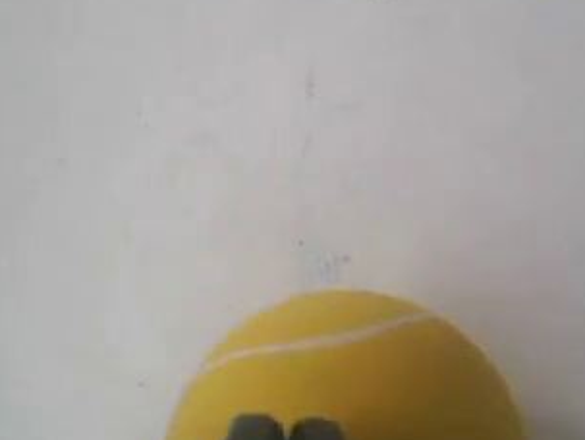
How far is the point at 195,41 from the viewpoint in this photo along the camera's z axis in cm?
20.7

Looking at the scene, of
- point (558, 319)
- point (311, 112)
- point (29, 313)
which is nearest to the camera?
point (558, 319)

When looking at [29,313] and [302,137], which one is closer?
[302,137]

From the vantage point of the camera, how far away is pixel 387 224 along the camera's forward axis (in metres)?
0.185

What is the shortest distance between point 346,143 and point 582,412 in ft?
0.221

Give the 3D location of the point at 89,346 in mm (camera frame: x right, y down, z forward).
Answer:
(-45, 28, 211)

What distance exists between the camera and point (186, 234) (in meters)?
0.203

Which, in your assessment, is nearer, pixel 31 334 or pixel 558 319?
pixel 558 319

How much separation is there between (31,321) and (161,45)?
0.069m

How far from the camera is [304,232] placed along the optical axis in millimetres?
192

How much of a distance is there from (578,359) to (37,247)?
0.122m

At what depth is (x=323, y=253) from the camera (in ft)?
0.624

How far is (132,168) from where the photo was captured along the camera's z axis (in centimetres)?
21.0

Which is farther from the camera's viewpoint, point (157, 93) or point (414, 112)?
point (157, 93)

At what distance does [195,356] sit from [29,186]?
5.9cm

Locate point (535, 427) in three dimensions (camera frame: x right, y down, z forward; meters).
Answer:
(0.044, 0.037, 0.170)

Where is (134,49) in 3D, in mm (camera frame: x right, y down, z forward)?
(-35, -38, 213)

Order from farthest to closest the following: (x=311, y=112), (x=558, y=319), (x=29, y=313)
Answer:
(x=29, y=313) → (x=311, y=112) → (x=558, y=319)

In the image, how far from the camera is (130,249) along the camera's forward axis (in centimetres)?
20.9

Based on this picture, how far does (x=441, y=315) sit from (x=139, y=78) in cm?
8.6

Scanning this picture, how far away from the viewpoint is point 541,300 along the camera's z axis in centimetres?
17.2

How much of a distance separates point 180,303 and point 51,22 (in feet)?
0.245

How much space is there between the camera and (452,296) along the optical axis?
179 mm
